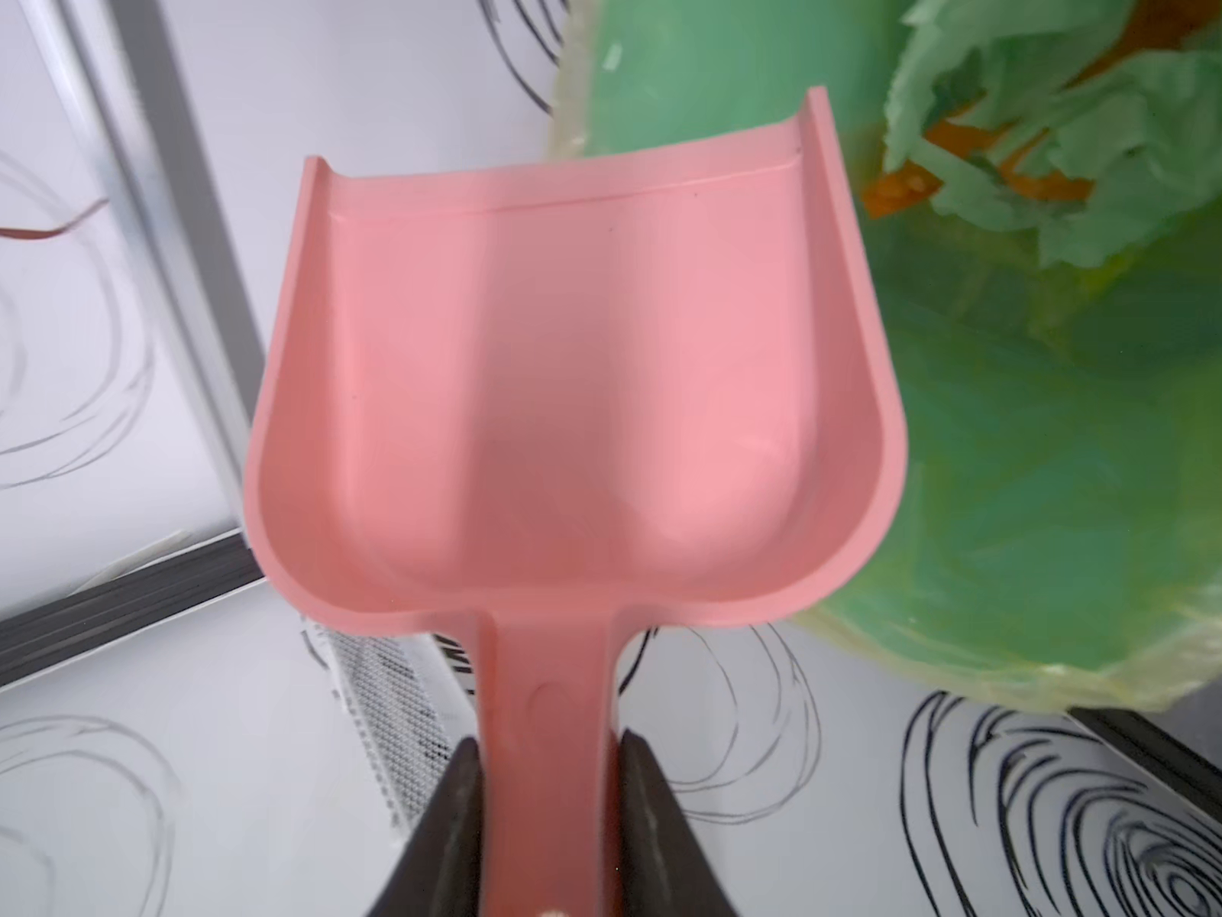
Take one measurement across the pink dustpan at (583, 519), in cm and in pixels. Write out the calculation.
Physical size ≈ 12.4 cm
Endpoints: (262, 565), (903, 475)
Size in pixels = sqrt((903 - 262)^2 + (565 - 475)^2) = 647 px
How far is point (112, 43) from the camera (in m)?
0.245
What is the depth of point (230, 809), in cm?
31.0
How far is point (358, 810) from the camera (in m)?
0.314
